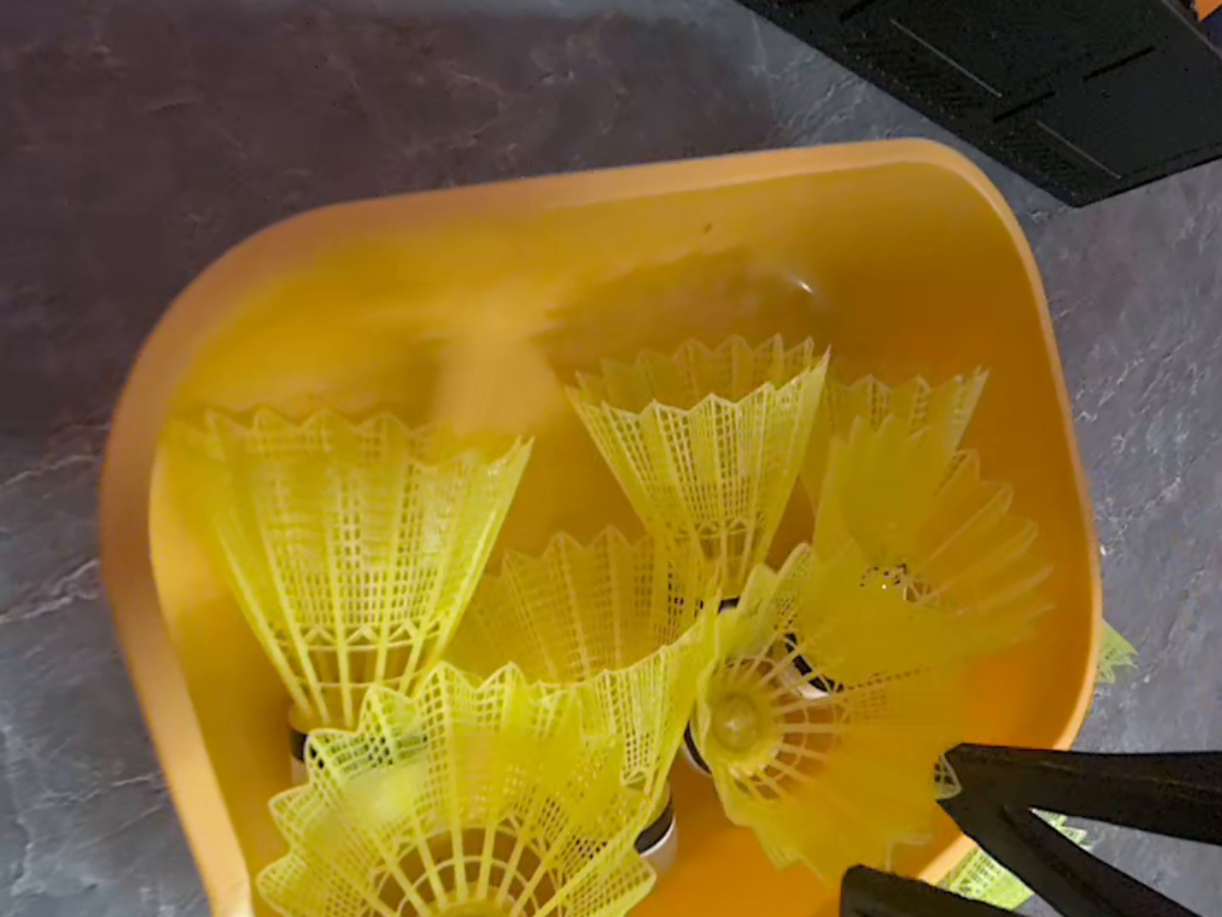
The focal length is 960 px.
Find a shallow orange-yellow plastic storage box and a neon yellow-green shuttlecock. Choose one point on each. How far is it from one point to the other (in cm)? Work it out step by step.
Shallow orange-yellow plastic storage box: at (331, 279), depth ≈ 15.9 cm
Neon yellow-green shuttlecock: at (350, 516), depth ≈ 16.2 cm
Gap across the image ≈ 3.7 cm
Depth gap = 16.2 - 15.9 = 0.3 cm
Straight-line distance = √(gap across the image² + depth gap²) = √(3.7² + 0.3²) = 3.7 cm
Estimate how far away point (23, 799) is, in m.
0.174
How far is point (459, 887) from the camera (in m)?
0.185
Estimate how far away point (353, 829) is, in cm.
18.0
